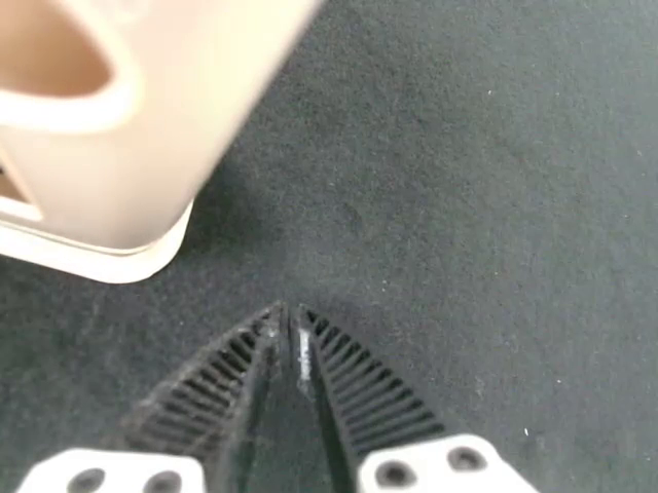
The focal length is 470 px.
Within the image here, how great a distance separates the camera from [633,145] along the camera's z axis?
0.711ft

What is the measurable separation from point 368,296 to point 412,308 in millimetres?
17

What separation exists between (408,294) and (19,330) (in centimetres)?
11.3

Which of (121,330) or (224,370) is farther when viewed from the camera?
(121,330)

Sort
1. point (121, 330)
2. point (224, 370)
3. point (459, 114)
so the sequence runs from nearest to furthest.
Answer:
1. point (224, 370)
2. point (121, 330)
3. point (459, 114)

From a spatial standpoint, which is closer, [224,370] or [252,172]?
[224,370]

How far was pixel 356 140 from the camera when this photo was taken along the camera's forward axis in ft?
0.536

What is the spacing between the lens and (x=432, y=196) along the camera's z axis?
0.170 meters

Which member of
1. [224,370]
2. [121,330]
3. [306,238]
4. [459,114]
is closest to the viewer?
[224,370]

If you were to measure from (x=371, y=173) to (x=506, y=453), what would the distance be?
106 millimetres

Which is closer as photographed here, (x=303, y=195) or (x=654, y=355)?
(x=303, y=195)

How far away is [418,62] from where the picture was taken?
0.593ft

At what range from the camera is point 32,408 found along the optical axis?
11.2 centimetres

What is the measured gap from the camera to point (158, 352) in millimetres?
126

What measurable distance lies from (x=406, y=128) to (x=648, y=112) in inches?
5.48

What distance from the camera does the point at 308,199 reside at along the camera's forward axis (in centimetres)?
15.2

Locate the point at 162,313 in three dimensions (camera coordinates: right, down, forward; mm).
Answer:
(-44, 20, 128)

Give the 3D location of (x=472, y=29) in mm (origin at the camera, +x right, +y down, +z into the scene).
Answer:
(62, -88, 195)

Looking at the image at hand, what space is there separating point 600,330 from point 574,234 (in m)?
0.039

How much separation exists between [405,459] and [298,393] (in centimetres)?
5.3

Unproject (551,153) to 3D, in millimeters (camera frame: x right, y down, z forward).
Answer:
(96, -36, 197)

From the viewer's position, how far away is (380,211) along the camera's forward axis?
0.161 metres

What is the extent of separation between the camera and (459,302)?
0.165 meters
